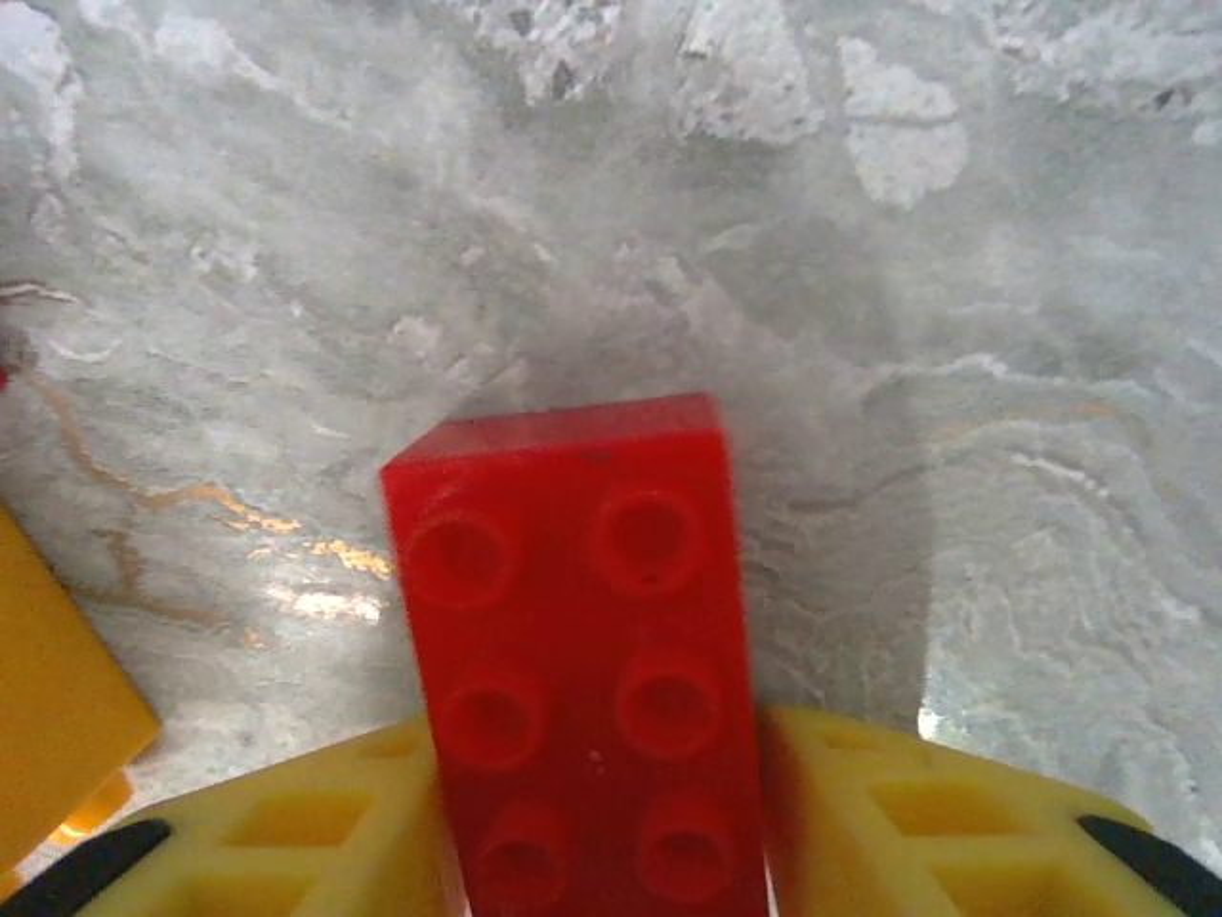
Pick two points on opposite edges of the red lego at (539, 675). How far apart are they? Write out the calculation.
True size ≈ 3.1 cm
Endpoints: (424, 688), (745, 653)
Apparent size = sqrt((745 - 424)^2 + (688 - 653)^2) = 323 px
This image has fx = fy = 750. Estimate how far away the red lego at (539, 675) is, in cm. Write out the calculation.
Distance from the camera = focal length * true size / apparent size = 750 * 3.1 / 323 = 7.2 cm
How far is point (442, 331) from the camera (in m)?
0.082
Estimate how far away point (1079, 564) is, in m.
0.084
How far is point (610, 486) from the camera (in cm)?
6.6
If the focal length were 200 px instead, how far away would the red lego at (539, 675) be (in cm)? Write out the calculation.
Distance from the camera = focal length * true size / apparent size = 200 * 3.1 / 323 = 1.9 cm
